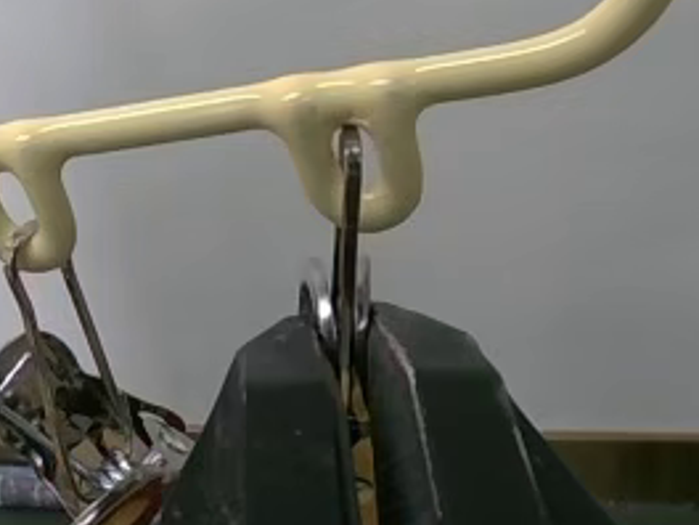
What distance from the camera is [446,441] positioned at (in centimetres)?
7.5

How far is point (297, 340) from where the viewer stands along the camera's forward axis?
0.090m

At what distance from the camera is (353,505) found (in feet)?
0.231

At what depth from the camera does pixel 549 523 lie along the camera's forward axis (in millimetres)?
71
